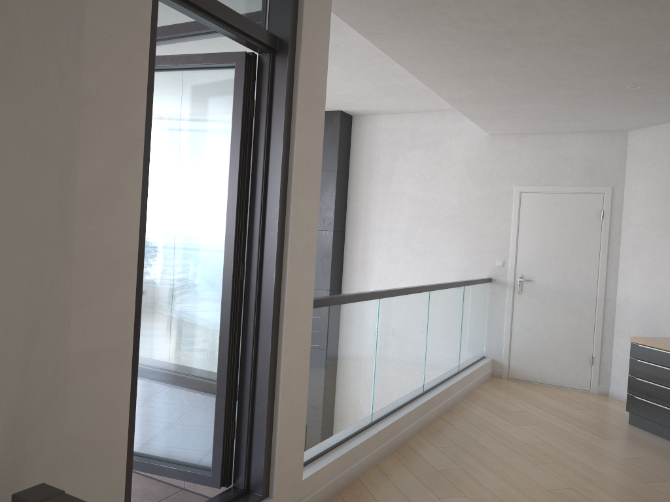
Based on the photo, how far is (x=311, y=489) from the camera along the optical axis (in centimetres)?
300

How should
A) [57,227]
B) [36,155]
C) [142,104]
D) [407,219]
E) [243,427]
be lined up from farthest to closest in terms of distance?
[407,219] > [243,427] > [142,104] > [57,227] > [36,155]

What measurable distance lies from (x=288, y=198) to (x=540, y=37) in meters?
1.94

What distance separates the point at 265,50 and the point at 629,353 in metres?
4.85

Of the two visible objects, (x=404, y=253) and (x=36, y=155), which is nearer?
(x=36, y=155)

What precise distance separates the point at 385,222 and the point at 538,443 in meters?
3.45

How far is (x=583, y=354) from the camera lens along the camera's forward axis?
6038 mm

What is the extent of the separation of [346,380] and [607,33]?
99.6 inches

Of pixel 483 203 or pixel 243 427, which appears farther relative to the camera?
pixel 483 203

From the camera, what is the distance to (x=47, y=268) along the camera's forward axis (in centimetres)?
130

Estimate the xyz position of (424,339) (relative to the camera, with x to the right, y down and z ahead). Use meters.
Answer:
(0.72, 0.72, 4.69)

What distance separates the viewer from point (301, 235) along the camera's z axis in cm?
276

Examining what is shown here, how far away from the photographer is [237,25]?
2.39 m

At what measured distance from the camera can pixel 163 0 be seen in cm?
214

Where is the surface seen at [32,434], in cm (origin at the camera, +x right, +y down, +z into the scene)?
(-65, 39, 124)

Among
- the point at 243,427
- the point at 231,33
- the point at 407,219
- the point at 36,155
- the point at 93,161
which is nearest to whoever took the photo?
the point at 36,155

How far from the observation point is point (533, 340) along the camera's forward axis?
6275 mm

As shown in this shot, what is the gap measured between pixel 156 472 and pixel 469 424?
2729mm

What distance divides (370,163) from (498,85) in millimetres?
2819

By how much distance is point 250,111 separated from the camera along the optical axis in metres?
2.68

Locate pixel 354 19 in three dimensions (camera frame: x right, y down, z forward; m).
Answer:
(0.11, -1.34, 3.37)

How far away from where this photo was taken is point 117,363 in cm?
184

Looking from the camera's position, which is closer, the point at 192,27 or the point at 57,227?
the point at 57,227
